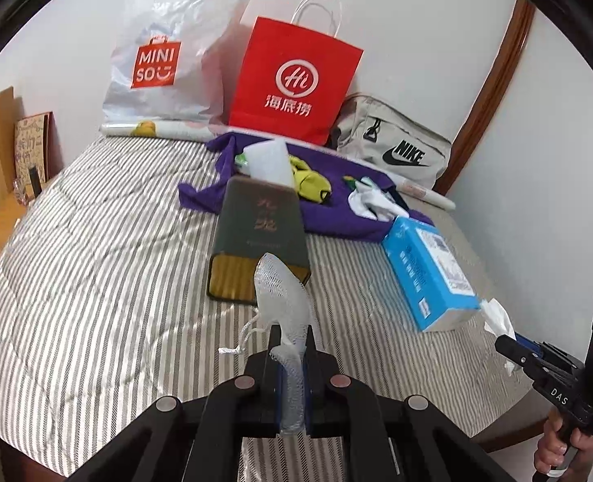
- nearer the camera, the point at [263, 167] or the point at [219, 147]: point at [263, 167]
- the point at [342, 404] depth from viewpoint (centimetres): 6.5
- the purple cloth at pixel [334, 213] distance from lens (centimetres): 32.0
- true distance the point at [309, 160] to the dark box at pixel [259, 238] (centimetres): 32.0
- straight-line distance the bed at pixel [88, 271] to the point at [322, 60] (centimetres): 52.6
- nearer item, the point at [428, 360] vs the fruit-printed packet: Not in this picture.
- the red bag depth value (centimetres): 43.8
